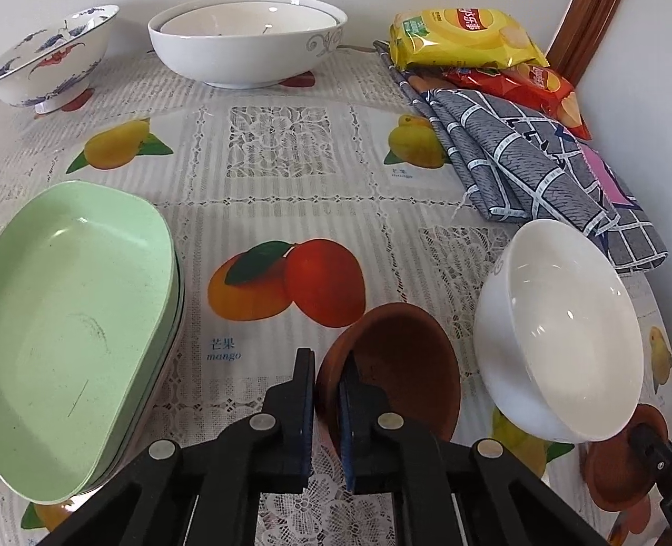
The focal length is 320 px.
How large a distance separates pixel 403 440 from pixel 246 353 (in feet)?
0.321

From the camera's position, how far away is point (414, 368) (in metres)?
0.134

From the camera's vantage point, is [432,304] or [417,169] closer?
[432,304]

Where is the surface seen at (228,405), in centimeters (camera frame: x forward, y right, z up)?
(13.4, -4.9, -6.0)

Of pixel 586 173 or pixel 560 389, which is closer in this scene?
pixel 560 389

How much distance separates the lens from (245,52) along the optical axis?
0.656ft

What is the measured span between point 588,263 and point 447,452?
164 millimetres

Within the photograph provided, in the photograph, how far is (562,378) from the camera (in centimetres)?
17.1

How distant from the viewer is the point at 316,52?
230mm

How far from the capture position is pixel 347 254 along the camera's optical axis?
186 mm

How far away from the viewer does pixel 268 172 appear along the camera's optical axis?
0.208 metres

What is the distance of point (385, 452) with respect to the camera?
0.071m

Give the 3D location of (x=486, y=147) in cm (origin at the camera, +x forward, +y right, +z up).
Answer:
(21.0, 11.3, 9.3)

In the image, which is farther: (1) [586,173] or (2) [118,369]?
(1) [586,173]

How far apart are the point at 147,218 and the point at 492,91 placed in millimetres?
384

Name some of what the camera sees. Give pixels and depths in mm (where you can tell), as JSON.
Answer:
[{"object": "fruit-print tablecloth", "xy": [286, 163], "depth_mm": 215}, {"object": "small brown bowl", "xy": [402, 363], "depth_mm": 137}, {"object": "folded grey checked cloth", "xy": [539, 168], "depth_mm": 178}, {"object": "blue-patterned bowl", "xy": [49, 52]}, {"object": "large white bowl", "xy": [249, 42], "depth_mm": 191}]

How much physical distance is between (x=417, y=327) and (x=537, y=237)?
9.0 centimetres

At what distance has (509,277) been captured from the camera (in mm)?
125
